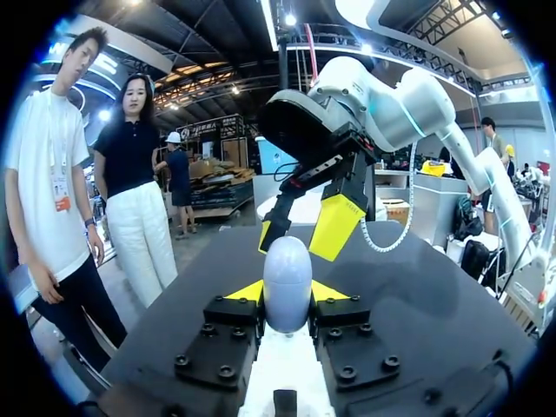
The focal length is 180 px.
Prompt: Compute the depth of the case at (287, 270) in camera coordinates. In mm, please. A rough figure will do. Number only.
Response: 82

Prompt: Which lies at a shorter distance from the camera: point (262, 368) or point (363, 260)?
Response: point (262, 368)

Prompt: Let me know the depth of point (350, 104). In mm, please. A rough figure will do. Number only.
Response: 198

Prompt: In terms of distance to the camera, which is greater: point (210, 109) or point (305, 269)?
Response: point (210, 109)

Prompt: Estimate depth: point (208, 186). In mm, please. A rough figure will do. Number only.
Response: 2728

Prompt: how far away is point (313, 261) from the camera in this shot
In mm, please. A rough figure will do. Number only.
Response: 415

Prompt: Measure the straight-line distance from point (210, 109) to the case at (287, 270). In mm, please. A rough figure will do. Number only.
Response: 6967

